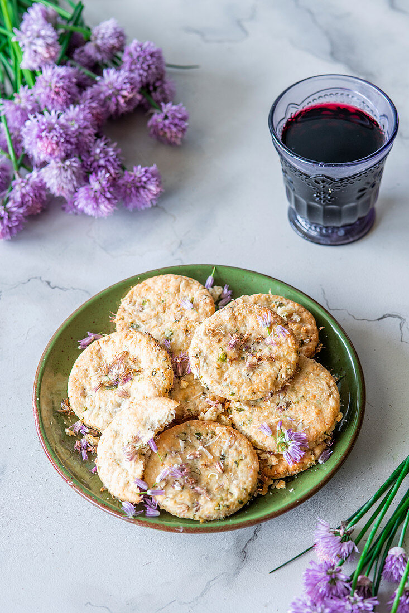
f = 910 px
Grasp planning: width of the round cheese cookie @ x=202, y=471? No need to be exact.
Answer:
approximately 0.06m
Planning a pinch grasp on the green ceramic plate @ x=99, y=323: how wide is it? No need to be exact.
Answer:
approximately 0.20m
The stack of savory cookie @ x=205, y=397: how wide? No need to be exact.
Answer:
approximately 0.16m
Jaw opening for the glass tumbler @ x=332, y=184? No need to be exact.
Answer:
approximately 0.07m
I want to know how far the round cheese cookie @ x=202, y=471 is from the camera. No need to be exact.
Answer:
approximately 0.52m
